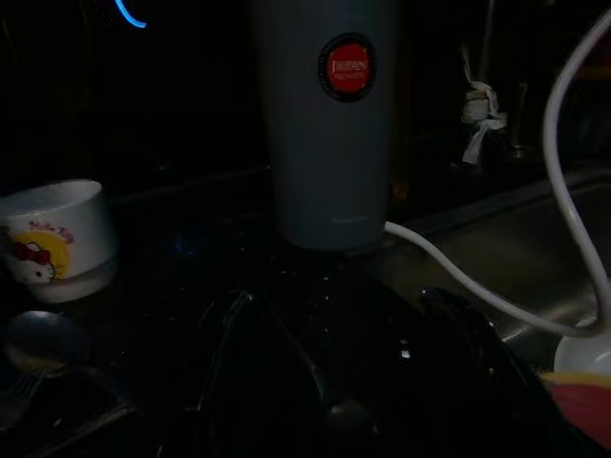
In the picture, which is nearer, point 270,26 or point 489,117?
point 270,26

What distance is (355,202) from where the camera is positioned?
0.362 m

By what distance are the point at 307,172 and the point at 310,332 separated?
14.4cm

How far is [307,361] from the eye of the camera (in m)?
0.242

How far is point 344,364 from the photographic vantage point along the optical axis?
0.242 metres

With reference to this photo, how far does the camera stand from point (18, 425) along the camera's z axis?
8.45 inches

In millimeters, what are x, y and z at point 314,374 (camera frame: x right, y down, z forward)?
(4, 89, 233)

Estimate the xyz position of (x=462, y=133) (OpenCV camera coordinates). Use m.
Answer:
(0.216, -0.129, 0.549)

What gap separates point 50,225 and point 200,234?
153 millimetres

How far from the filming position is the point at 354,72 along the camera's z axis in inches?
12.26

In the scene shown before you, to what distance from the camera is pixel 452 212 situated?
19.05 inches

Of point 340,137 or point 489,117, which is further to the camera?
point 489,117

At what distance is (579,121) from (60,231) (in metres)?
0.713

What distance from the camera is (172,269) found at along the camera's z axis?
1.191ft

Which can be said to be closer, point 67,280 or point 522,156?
point 67,280

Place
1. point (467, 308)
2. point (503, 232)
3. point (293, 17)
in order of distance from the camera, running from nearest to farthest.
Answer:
1. point (467, 308)
2. point (293, 17)
3. point (503, 232)

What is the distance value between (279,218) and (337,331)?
0.531 ft

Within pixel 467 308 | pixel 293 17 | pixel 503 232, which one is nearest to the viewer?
pixel 467 308

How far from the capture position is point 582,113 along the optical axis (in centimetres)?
60.9

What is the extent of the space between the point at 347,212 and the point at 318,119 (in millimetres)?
89

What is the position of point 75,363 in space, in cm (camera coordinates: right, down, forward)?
(-14.9, 8.9, 25.0)

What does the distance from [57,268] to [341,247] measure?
0.239 metres

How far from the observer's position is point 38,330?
26.2 cm
